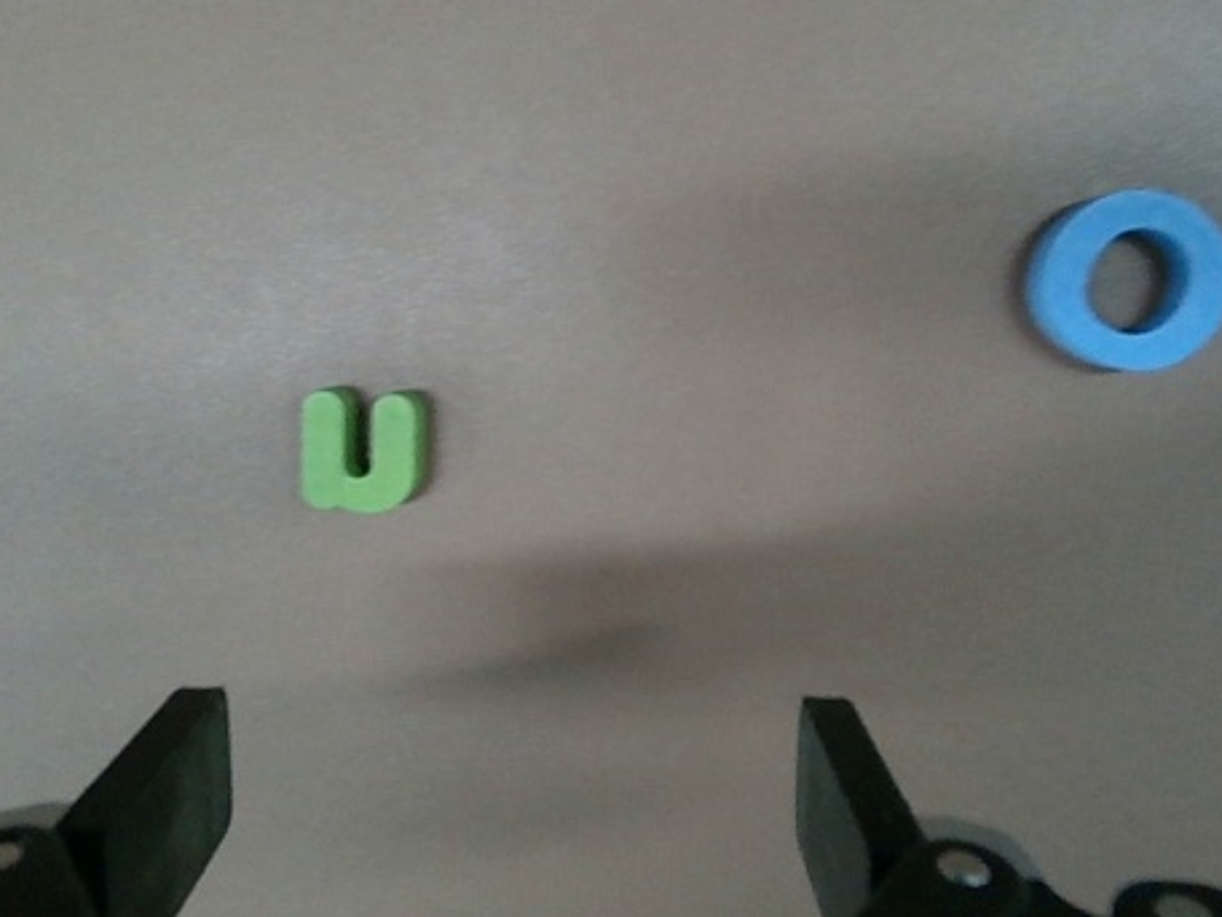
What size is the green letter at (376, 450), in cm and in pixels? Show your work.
True size ≈ 2.6 cm
Edges: (301, 450), (430, 450)
Size in pixels = 430 - 301 = 129 px
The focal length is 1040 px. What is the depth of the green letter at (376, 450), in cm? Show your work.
Depth = focal length × true size / size in pixels = 1040 × 2.6 / 129 = 21.0 cm
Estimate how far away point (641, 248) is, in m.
0.20
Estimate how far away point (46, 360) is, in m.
0.22
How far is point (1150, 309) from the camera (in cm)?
19.2
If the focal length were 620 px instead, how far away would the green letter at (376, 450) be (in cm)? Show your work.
Depth = focal length × true size / size in pixels = 620 × 2.6 / 129 = 12.5 cm
